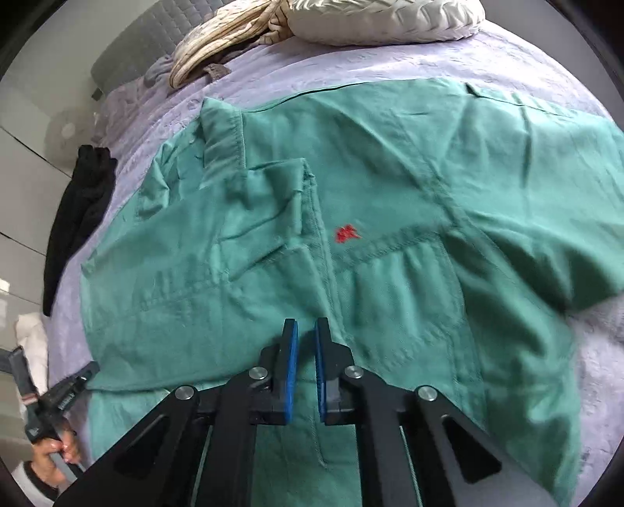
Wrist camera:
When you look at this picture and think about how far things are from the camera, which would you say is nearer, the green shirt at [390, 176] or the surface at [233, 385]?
The surface at [233, 385]
